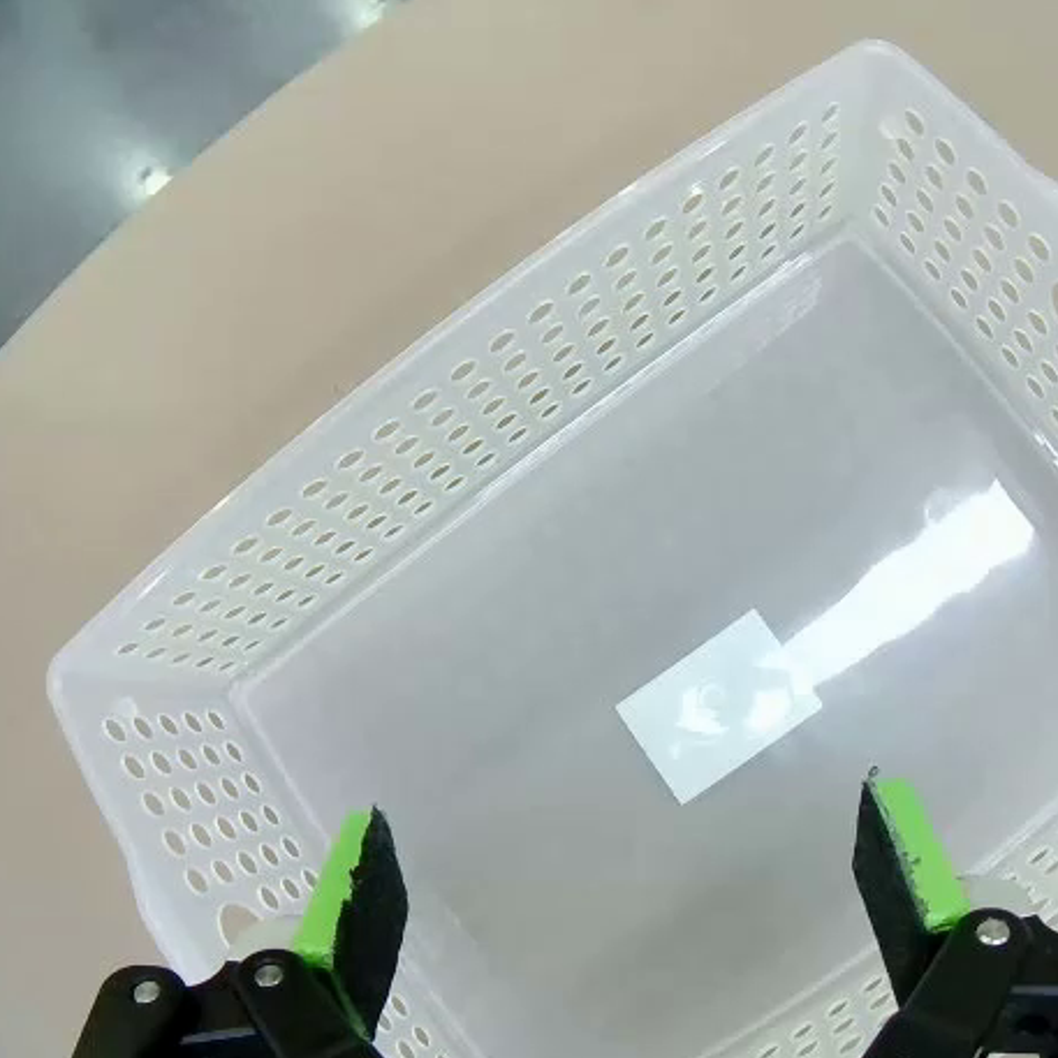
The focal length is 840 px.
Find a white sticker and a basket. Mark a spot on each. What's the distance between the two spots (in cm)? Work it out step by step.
White sticker: pixel (735, 695), depth ≈ 23.7 cm
Basket: pixel (839, 464), depth ≈ 24.2 cm
Gap in the image plane ≈ 7.5 cm
Depth gap = 24.2 − 23.7 = 0.5 cm
Distance = √(gap in the image plane² + depth gap²) = √(7.5² + 0.5²) = 7.5 cm
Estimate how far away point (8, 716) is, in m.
0.277
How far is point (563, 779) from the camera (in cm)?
24.1
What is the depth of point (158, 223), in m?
0.295
